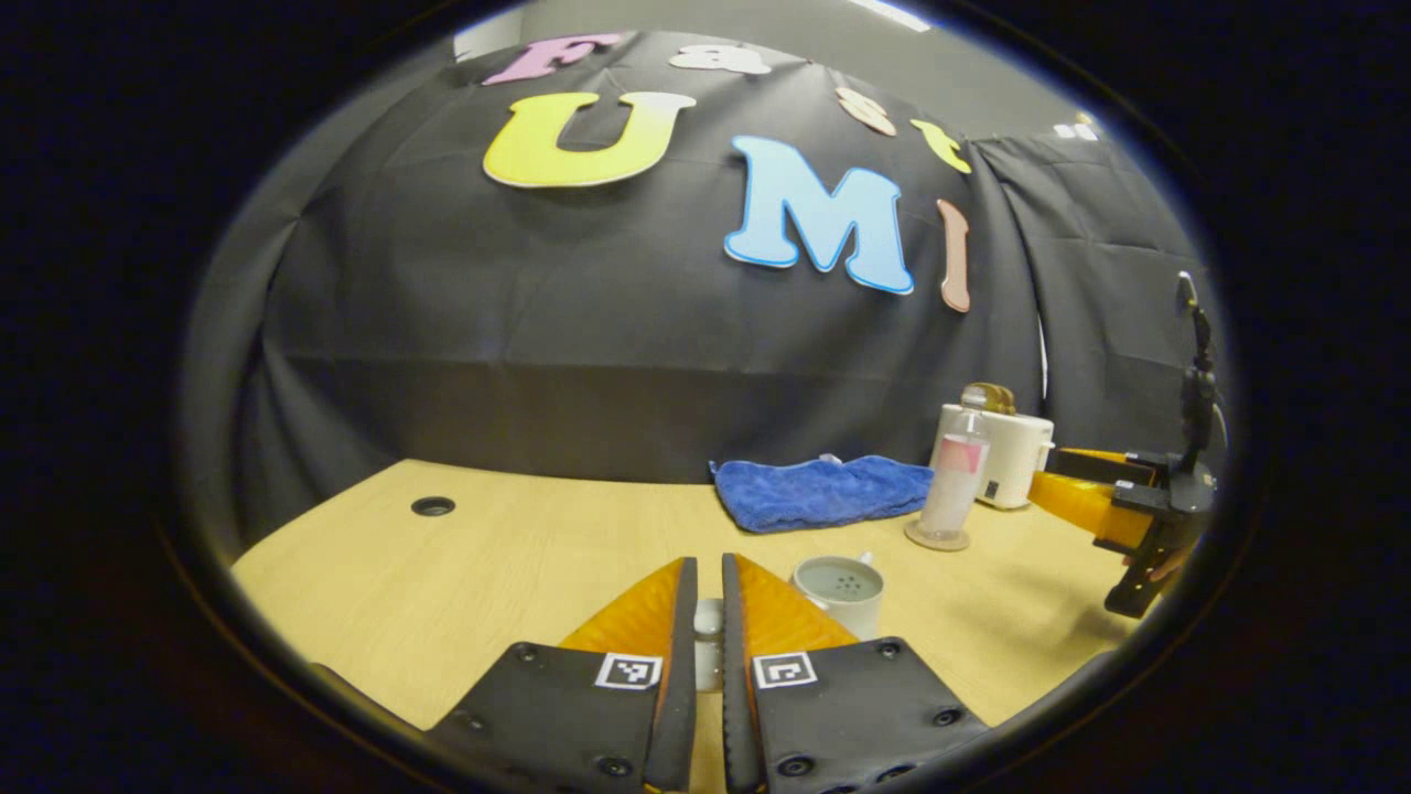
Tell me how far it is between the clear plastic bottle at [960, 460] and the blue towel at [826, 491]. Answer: approximately 8.0 in
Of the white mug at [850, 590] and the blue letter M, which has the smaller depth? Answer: the white mug
